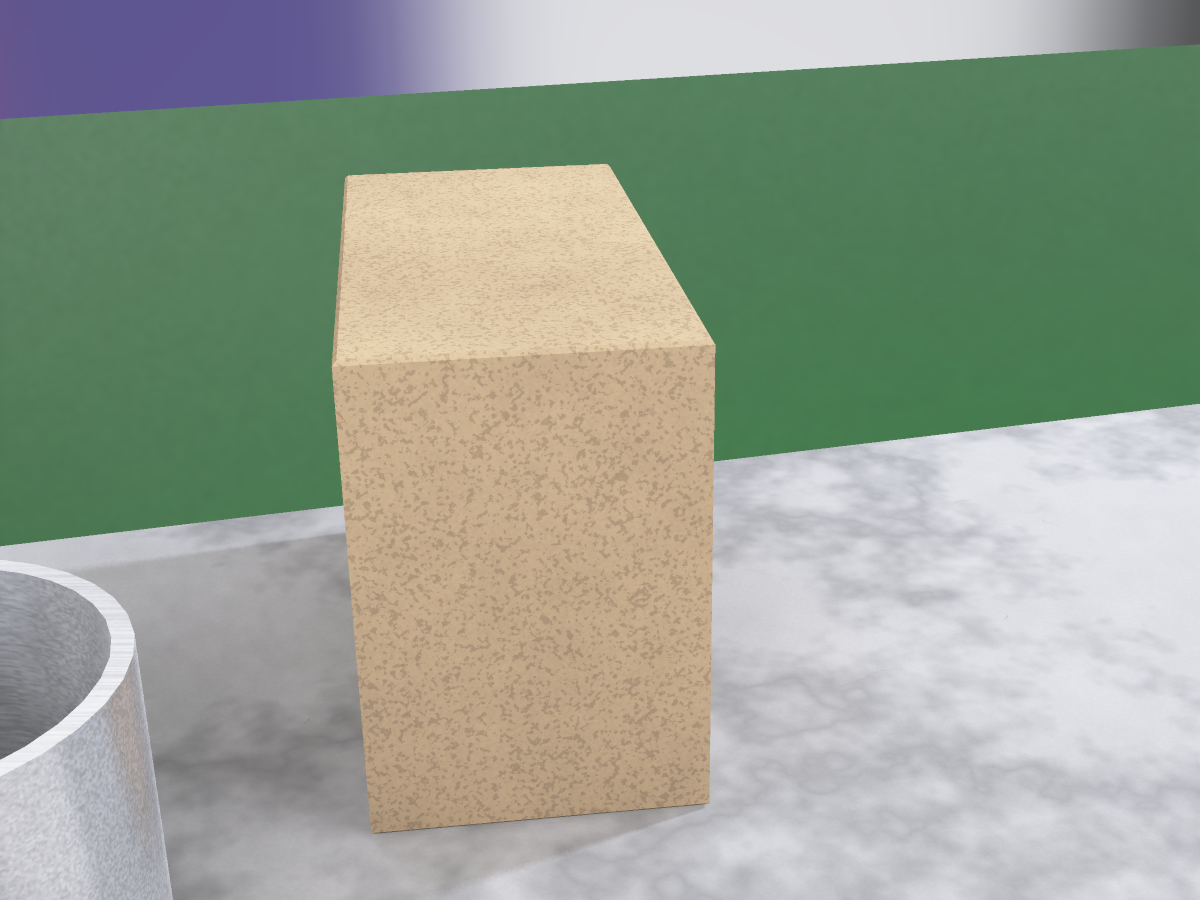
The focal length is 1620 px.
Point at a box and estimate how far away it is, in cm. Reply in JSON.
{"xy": [523, 498], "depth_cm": 27.8}
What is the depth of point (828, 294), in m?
2.759
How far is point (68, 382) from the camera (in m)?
2.418
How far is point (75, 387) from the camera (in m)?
2.398
